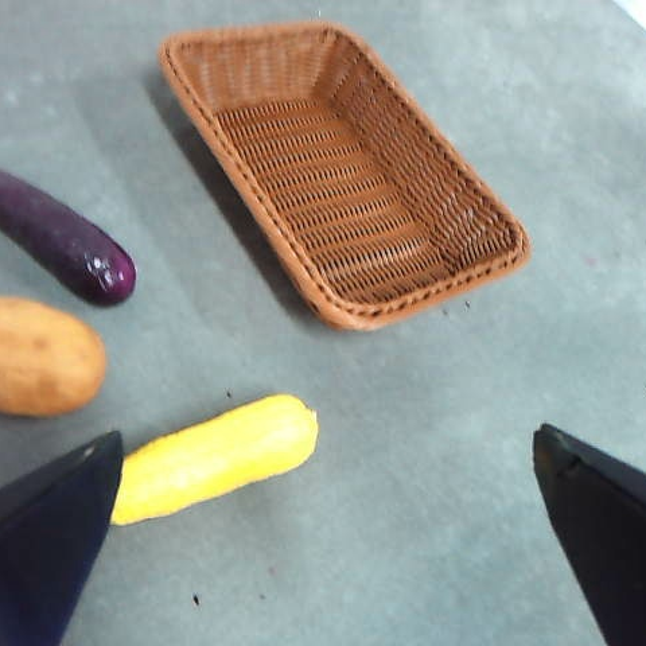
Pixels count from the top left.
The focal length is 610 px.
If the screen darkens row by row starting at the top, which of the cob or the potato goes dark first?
The potato.

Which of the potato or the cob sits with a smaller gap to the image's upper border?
The potato.

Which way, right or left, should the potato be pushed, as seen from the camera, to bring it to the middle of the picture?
Right.

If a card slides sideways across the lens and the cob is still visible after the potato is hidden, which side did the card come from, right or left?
Left.

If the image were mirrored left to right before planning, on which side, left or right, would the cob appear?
Right.

